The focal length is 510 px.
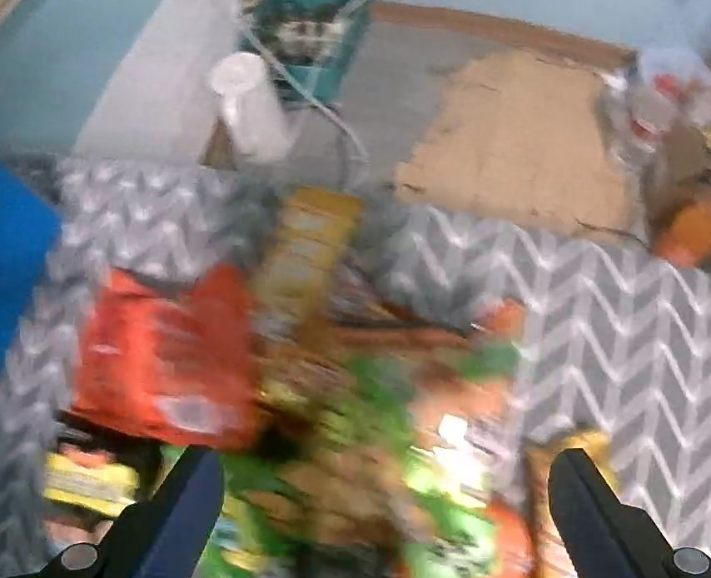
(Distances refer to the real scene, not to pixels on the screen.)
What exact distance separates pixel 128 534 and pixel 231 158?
46.90 inches

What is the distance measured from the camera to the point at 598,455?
0.235 m

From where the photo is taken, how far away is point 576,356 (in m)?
0.273

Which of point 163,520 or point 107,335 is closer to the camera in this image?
point 163,520

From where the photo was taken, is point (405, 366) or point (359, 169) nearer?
point (405, 366)

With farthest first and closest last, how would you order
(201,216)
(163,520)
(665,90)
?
(665,90)
(201,216)
(163,520)

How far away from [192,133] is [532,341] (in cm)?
101.5

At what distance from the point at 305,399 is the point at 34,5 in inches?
28.11

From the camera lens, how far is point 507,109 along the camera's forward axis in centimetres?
116.3

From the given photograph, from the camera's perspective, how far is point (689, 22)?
946 mm

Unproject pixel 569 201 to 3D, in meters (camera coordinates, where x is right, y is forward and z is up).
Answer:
(0.472, 1.060, 0.199)

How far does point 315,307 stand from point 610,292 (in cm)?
17.5

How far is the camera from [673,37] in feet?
3.321

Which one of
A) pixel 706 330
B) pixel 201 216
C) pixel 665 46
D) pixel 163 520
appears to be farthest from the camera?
pixel 665 46

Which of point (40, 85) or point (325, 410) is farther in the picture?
point (40, 85)

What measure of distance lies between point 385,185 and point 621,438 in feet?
3.054

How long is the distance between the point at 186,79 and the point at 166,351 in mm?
946

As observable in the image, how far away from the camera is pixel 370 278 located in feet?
0.995

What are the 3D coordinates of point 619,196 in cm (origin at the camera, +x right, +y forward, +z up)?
(59.8, 104.9, 22.2)

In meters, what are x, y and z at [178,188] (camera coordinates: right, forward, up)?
(-0.125, 0.344, 0.072)

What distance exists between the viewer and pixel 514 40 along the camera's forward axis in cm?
122.5

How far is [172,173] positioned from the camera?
349mm

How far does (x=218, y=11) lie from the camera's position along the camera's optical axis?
1037 mm
